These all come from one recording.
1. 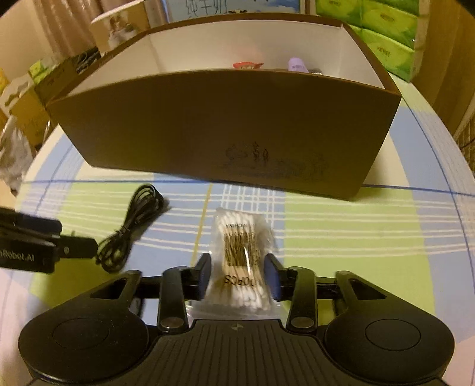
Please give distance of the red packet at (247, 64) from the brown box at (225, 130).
222 millimeters
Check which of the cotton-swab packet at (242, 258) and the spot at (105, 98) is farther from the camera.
The spot at (105, 98)
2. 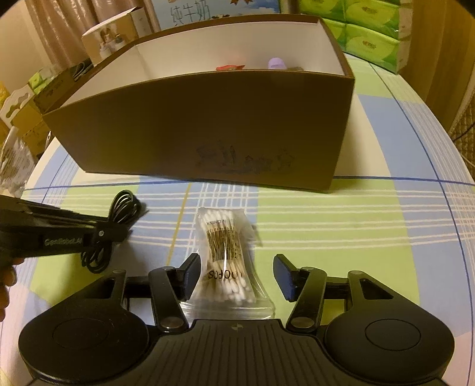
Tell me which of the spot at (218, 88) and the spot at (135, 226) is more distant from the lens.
The spot at (135, 226)
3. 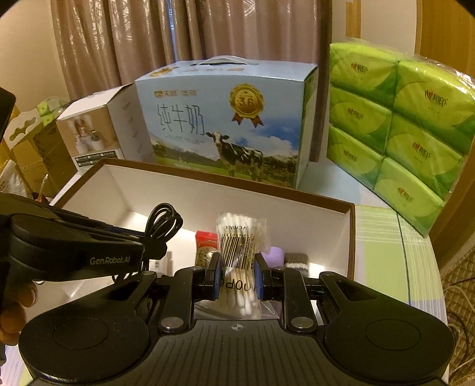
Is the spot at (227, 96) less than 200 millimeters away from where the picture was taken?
No
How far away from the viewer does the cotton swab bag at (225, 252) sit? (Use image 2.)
135 millimeters
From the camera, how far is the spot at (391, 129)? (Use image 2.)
234 millimeters
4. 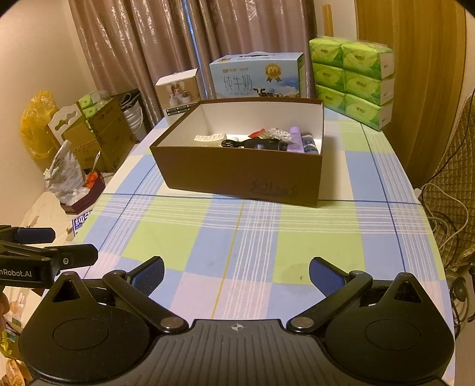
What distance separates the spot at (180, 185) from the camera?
488 millimeters
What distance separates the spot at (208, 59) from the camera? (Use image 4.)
1279 millimeters
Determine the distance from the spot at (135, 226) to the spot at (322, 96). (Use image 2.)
208 millimeters
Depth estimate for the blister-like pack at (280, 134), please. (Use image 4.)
480 millimeters
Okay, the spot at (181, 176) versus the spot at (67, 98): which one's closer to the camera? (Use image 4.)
The spot at (181, 176)
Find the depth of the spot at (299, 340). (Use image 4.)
49 millimeters
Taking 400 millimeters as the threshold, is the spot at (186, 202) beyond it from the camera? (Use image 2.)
No
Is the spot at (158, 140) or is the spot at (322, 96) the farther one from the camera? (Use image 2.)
The spot at (158, 140)
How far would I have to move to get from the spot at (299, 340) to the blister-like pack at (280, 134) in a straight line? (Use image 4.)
480 millimeters
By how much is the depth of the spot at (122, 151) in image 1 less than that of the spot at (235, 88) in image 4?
400 millimeters
